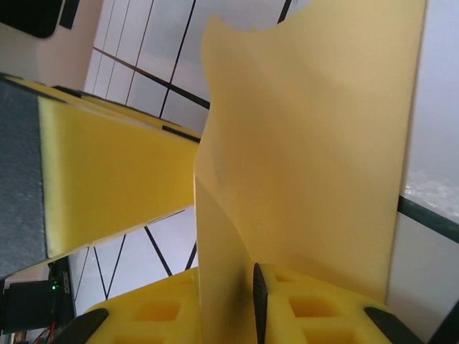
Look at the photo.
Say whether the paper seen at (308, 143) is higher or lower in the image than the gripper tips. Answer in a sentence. The paper seen at (308, 143) is higher in the image.
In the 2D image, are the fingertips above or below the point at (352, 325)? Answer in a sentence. In the 2D image, the fingertips are above the point at (352, 325).
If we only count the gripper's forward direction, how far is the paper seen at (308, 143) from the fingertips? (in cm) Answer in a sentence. Along the tool axis, the paper seen at (308, 143) sits beyond the tool tip by 2.4 centimetres.
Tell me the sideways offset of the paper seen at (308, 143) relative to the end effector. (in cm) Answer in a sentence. The lateral move that lines the hand up with the paper seen at (308, 143) is 2.5 centimetres right.
